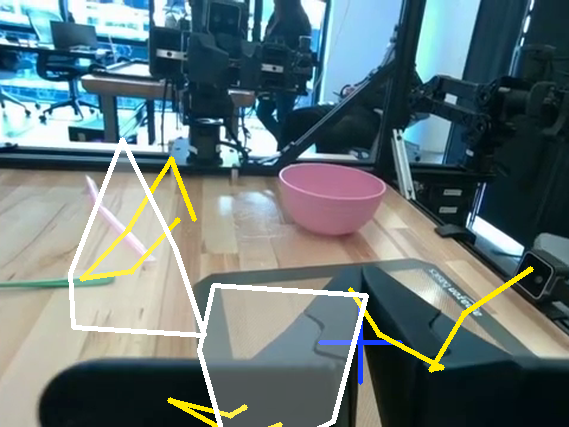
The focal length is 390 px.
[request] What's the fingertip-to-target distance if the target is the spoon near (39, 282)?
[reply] About 399 millimetres.
